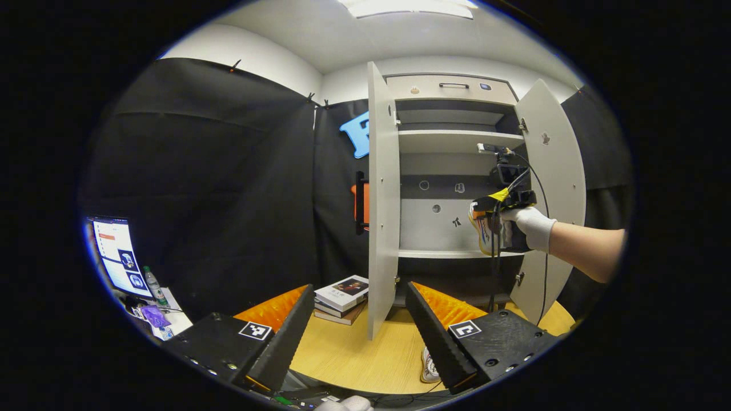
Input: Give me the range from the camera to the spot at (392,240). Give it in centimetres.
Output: The depth is 43.5 centimetres.
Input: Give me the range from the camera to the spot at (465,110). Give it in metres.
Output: Depth: 0.558 metres.
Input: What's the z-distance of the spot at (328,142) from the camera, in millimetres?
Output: Approximately 1067 millimetres.
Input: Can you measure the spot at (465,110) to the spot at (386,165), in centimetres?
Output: Somewhere around 53.0 centimetres.
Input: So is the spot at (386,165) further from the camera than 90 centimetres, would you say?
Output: nope
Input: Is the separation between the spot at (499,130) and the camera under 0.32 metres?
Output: nope
